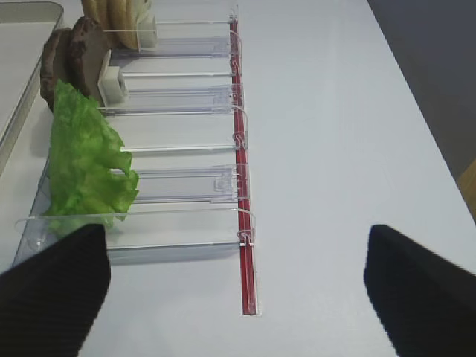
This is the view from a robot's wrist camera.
<question>What's the planar correction from the current tool axis to the red strip at pixel (248, 291)? Round it. Spell it out.</question>
<answer>right one centimetre; down twelve centimetres</answer>
<question>So is the lettuce at pixel (85, 149) left of the fingers, or right of them?</question>
<answer>left</answer>
<question>how far forward must the claw go to be level with the lettuce at pixel (85, 149)
Round it. Spell it out.</question>
<answer>sixteen centimetres</answer>
<question>Along the approach axis only, how far from the fingertips to the red strip at pixel (248, 291)? Round it. Spell it out.</question>
<answer>thirteen centimetres</answer>
